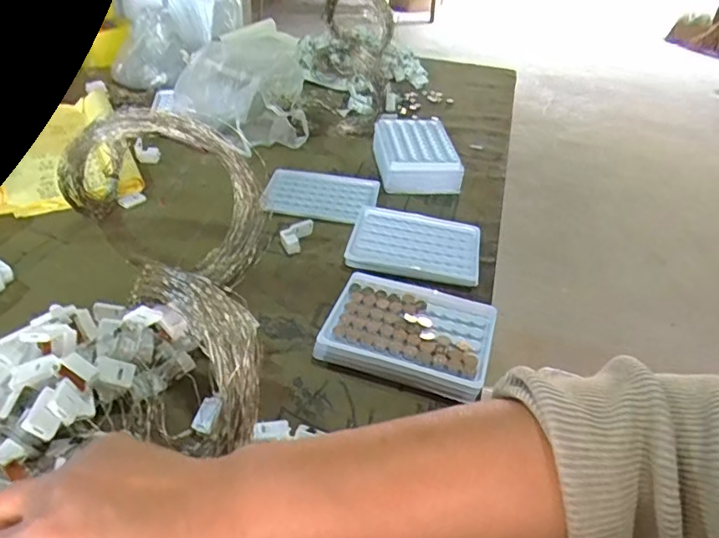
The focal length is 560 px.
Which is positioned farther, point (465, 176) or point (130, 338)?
point (465, 176)

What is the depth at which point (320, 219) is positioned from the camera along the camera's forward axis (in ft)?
2.05

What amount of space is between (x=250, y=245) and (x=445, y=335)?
0.20m

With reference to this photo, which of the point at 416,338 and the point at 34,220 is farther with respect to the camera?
the point at 34,220

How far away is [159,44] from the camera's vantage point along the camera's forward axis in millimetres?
860

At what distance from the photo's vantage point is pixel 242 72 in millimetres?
798

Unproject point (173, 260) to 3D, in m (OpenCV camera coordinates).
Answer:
(-0.182, -0.009, 0.550)

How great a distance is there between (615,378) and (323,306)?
268 mm

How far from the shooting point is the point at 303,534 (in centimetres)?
26.8

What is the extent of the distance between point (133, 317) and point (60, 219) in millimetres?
240

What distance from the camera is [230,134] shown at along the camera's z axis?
0.74 metres

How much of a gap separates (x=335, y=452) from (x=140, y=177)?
468 mm

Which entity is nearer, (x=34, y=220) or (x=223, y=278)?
(x=223, y=278)

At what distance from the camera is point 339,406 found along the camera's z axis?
41.6 cm

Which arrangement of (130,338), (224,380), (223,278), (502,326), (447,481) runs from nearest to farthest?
(447,481), (224,380), (130,338), (223,278), (502,326)

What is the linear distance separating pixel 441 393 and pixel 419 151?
373 mm

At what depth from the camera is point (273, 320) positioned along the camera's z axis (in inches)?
19.21

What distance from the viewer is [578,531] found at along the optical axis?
10.72 inches

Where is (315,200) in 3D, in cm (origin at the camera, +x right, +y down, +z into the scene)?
(-5.1, -8.0, 65.0)

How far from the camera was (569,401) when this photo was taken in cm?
29.2

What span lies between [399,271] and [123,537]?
0.35m

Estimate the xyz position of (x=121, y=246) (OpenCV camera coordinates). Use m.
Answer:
(-0.235, -0.022, 0.554)

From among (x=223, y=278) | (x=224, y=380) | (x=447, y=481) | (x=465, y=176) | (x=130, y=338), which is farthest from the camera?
(x=465, y=176)
